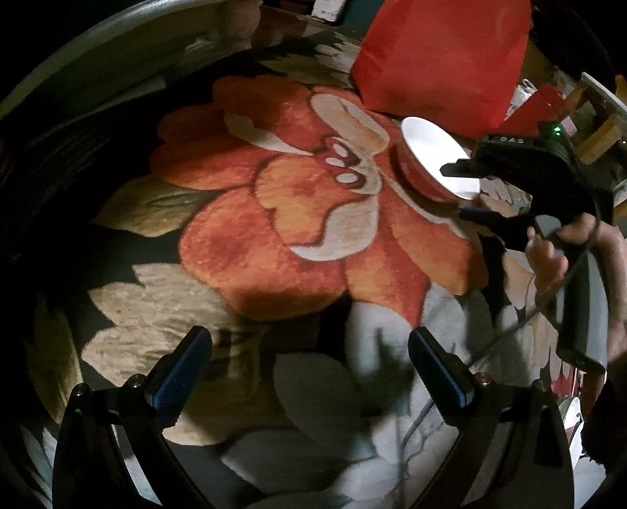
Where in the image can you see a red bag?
(443, 59)

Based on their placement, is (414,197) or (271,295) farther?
(414,197)

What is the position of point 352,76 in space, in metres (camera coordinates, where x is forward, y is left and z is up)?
(0.276, -0.059, 0.272)

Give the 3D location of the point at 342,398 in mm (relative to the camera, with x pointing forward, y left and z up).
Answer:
(146, -21, -95)

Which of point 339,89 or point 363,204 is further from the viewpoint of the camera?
point 339,89

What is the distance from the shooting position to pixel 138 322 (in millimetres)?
123

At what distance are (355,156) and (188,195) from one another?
16.4 cm

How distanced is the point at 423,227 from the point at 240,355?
20.0 centimetres

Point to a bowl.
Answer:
[438, 159]

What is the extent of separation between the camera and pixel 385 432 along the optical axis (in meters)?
0.144

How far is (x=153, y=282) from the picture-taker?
134mm

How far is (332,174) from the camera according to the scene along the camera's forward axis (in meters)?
0.209

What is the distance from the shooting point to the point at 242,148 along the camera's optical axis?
7.49 inches

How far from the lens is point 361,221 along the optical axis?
200 millimetres

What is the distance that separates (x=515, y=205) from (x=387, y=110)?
0.325m

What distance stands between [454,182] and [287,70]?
0.876 feet

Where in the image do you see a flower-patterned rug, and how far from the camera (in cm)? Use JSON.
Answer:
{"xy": [306, 235], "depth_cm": 18.0}

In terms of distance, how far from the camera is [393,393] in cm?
15.7

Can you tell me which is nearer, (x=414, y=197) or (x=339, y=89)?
(x=414, y=197)

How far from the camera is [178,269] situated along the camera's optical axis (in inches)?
5.62
